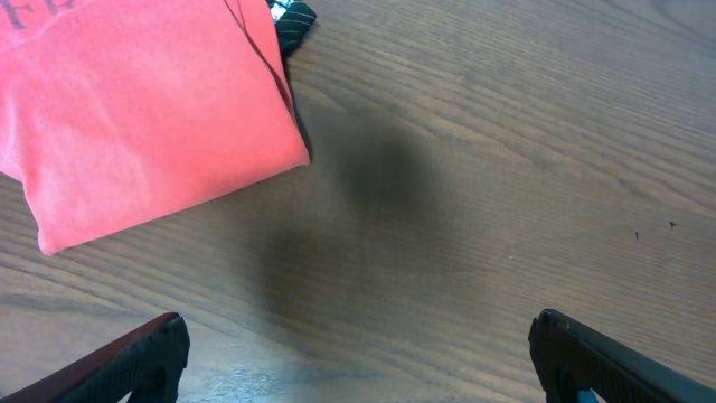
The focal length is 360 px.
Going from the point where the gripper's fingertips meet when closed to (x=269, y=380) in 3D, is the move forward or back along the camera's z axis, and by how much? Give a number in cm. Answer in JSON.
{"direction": "forward", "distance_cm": 12.7}

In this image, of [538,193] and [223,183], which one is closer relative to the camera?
[223,183]

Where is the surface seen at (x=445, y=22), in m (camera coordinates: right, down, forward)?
(0.080, -0.169, 0.341)

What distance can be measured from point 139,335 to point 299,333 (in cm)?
16.6

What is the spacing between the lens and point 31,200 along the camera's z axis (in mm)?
201

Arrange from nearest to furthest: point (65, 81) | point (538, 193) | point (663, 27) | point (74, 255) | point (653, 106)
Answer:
point (65, 81)
point (74, 255)
point (538, 193)
point (653, 106)
point (663, 27)

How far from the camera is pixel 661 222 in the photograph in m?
0.30

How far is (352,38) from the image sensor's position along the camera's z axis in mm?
319

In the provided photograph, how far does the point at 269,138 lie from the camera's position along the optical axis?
0.769ft

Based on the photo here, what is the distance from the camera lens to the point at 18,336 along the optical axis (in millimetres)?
209

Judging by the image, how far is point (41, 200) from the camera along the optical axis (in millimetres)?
201

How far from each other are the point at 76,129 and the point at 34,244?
85 millimetres

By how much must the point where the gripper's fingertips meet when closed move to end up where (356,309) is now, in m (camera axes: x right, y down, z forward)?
(-0.002, 0.038, 0.148)

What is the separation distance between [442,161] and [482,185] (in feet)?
0.12

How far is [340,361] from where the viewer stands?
232 mm

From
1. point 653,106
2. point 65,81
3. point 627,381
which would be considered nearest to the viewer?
point 627,381

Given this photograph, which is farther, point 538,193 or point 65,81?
point 538,193

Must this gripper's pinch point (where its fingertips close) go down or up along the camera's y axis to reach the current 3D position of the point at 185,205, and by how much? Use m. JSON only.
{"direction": "up", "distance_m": 0.032}

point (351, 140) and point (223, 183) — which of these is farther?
point (351, 140)

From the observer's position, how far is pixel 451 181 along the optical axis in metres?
0.29

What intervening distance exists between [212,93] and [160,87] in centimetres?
2.9

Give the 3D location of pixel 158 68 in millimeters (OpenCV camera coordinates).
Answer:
(-121, -80, 215)

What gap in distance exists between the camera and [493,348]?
0.817 feet

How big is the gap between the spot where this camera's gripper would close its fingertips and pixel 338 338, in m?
0.15

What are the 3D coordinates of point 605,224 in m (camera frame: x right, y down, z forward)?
(0.201, 0.018, 0.296)

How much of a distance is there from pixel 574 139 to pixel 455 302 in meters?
0.19

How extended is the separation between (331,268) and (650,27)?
0.42 m
